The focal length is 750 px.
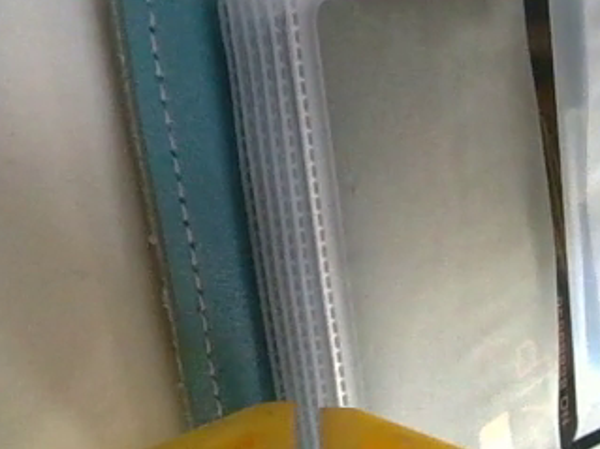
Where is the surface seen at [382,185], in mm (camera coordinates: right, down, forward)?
(11, -5, 100)

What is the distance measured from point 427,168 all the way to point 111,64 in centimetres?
4.6

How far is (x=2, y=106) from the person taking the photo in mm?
80

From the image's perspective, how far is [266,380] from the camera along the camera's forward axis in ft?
0.335

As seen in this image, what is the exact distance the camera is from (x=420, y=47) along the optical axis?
101 millimetres

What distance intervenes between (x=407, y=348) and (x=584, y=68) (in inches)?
2.55

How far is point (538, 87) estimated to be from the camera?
123 mm

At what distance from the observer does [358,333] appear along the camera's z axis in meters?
0.100

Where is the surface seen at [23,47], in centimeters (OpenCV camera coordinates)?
(-3.1, -2.0, 8.1)

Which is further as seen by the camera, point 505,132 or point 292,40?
point 505,132

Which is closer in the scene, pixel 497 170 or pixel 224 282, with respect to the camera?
pixel 224 282

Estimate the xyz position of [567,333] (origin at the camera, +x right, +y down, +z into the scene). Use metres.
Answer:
(0.049, 0.020, 0.138)

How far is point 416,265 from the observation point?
0.348ft

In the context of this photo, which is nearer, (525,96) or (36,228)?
(36,228)

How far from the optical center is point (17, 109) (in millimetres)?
81

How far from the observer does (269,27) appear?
0.088 meters

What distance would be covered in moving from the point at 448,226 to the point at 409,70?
0.024 m

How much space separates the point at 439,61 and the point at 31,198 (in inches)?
2.27

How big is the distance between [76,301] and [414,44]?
2.17 inches

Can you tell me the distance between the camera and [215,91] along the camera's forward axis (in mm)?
93
